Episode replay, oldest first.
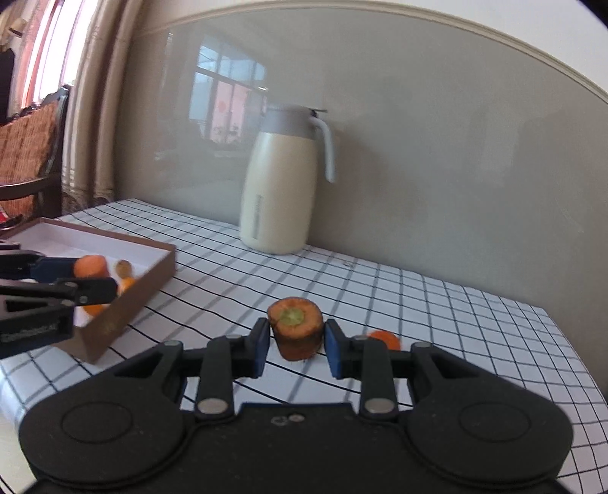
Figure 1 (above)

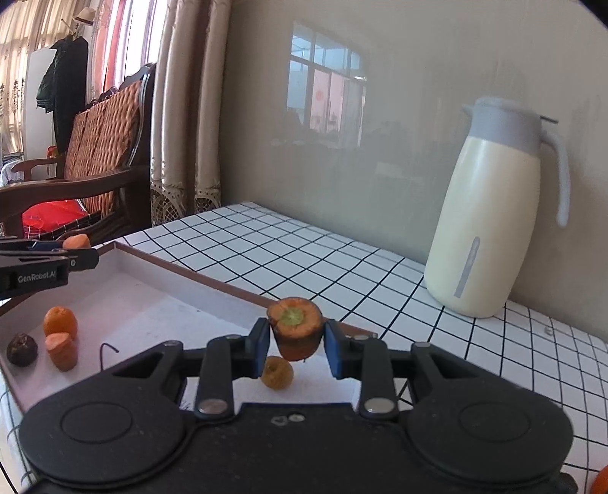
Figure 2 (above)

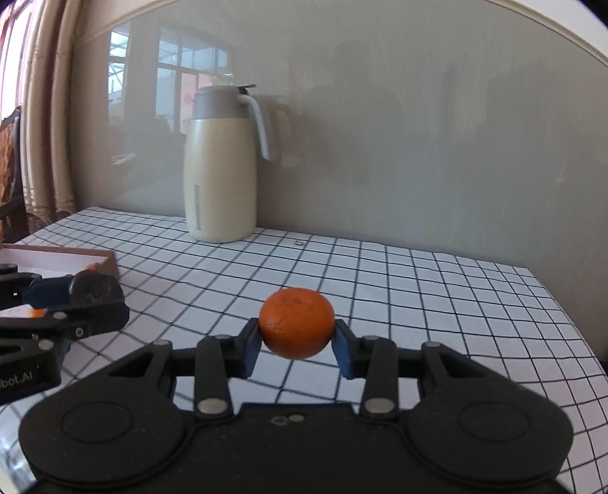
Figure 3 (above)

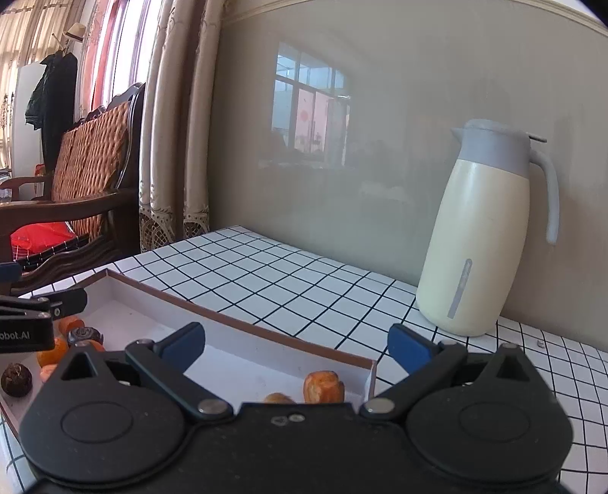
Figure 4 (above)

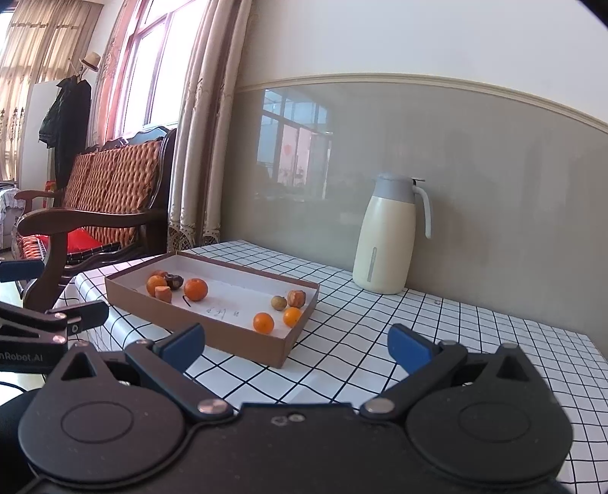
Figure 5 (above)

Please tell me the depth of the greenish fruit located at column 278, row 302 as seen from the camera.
48.4 cm
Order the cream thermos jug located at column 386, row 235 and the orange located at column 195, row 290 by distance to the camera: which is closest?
the orange
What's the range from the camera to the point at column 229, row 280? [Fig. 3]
37.9 cm
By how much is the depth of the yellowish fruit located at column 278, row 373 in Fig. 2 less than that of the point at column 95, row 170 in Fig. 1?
46.4 cm
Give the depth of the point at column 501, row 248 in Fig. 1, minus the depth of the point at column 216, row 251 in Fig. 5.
-30.7 cm
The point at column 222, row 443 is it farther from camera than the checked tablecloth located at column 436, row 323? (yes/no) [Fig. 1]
no
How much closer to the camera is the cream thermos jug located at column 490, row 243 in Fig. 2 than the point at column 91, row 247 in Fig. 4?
39.0 cm
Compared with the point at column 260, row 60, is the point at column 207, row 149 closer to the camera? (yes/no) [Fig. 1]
no
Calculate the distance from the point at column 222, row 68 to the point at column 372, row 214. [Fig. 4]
52.3 cm
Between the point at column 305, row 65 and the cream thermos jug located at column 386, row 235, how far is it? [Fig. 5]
60.9 cm
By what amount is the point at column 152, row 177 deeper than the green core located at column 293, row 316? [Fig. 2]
48.4 cm
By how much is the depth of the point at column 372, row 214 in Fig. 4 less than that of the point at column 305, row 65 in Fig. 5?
28.1 cm
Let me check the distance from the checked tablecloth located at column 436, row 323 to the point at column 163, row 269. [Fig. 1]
39.1 cm
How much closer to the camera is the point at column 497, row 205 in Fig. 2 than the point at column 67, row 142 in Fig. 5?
130.4 cm
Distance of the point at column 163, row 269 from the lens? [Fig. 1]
34.0 cm
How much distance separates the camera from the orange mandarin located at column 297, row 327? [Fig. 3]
12.5 cm
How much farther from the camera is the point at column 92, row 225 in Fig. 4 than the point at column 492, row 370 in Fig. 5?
66.5 cm
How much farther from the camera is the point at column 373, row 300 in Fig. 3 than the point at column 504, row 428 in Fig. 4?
31.1 cm
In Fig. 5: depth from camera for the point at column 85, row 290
44.5 cm
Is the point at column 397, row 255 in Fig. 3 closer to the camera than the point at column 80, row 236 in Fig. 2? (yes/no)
no
